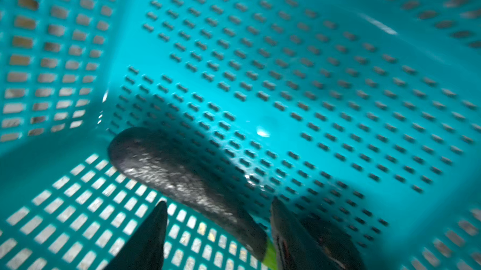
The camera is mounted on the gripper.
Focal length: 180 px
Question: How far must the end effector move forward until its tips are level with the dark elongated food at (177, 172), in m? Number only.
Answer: 0.044

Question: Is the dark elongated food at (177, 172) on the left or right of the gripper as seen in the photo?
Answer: left

